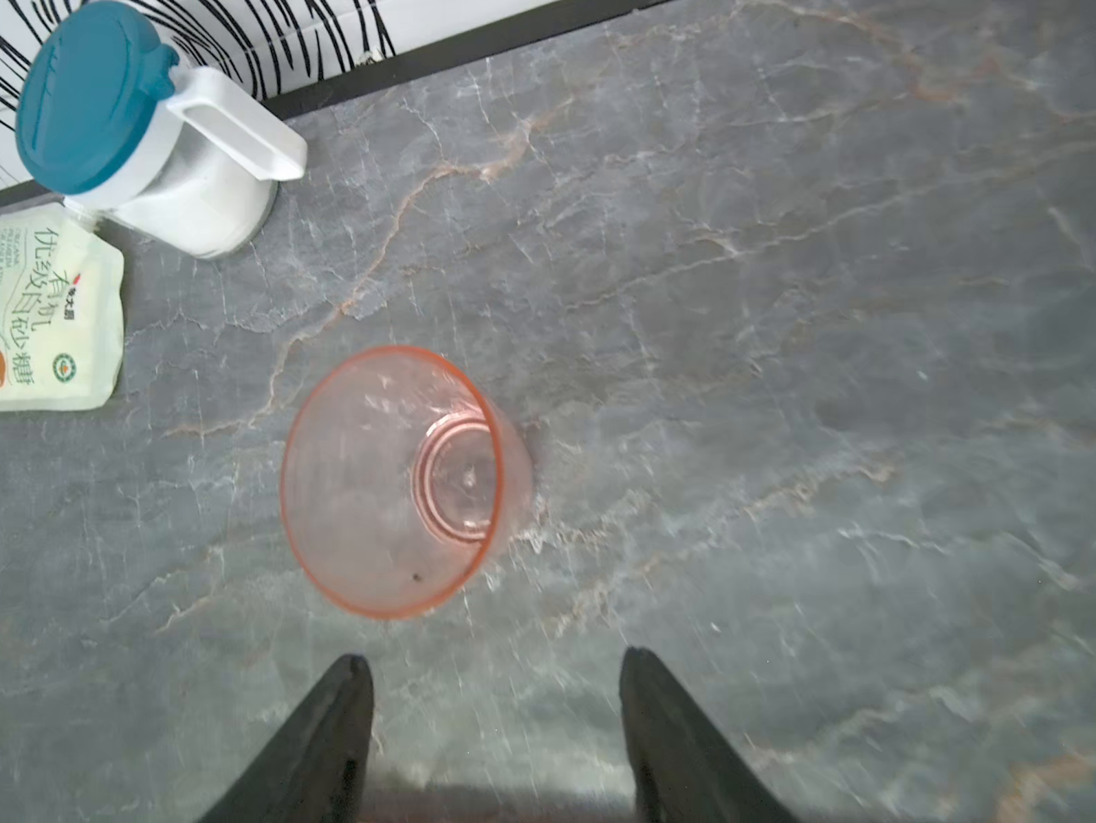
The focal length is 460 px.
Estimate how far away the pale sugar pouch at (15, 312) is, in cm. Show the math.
Real size ≈ 13.2 cm
Opposite edges: (15, 213), (15, 409)
Apparent size = 409 - 213 = 196 px
Distance from the camera = focal length × real size / apparent size = 460 × 13.2 / 196 = 31.0 cm
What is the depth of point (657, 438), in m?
0.19
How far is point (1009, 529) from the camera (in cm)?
14.9
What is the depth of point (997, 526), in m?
0.15
